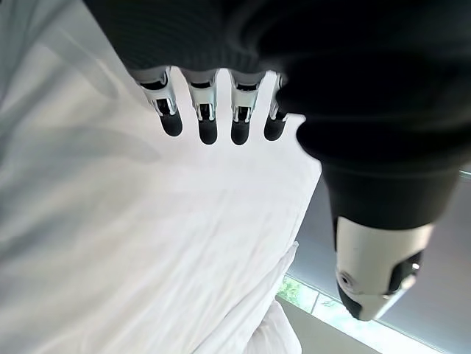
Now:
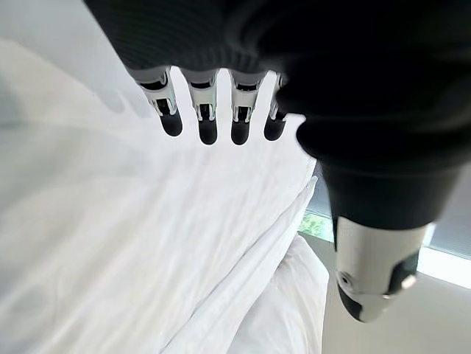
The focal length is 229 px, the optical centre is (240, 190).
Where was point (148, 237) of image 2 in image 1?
[155, 300]
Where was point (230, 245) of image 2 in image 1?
[215, 308]
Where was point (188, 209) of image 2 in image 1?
[191, 275]
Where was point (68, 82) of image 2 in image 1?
[144, 184]
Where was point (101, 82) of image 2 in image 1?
[164, 182]
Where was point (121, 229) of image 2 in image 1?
[139, 294]
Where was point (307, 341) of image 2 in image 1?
out of view
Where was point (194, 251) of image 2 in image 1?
[186, 314]
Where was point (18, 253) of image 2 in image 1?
[65, 314]
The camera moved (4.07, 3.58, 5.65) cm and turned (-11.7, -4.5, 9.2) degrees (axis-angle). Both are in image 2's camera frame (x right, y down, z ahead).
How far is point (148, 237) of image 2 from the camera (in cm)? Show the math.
Match in image 1: (155, 300)
Lens distortion: small
Corrected for the turn = (155, 300) rotated by (11.7, 4.5, -9.2) degrees = (194, 255)
Disparity in x = 194 − 148 = 46 px
Pixels from centre = 194 − 240 = -46 px
Depth = (focal length × move right − pixels from centre × move ahead) ÷ disparity = (229 × 4.07 − (-46) × 5.65) ÷ 46 = (932.03 − (-259.9)) ÷ 46 = 1191.93 ÷ 46 = 25.9 cm
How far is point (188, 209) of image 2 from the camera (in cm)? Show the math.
Match in image 1: (191, 275)
Lens distortion: small
Corrected for the turn = (191, 275) rotated by (11.7, 4.5, -9.2) degrees = (221, 229)
Disparity in x = 221 − 188 = 33 px
Pixels from centre = 221 − 240 = -19 px
Depth = (focal length × move right − pixels from centre × move ahead) ÷ disparity = (229 × 4.07 − (-19) × 5.65) ÷ 33 = (932.03 − (-107.35)) ÷ 33 = 1039.38 ÷ 33 = 31.5 cm
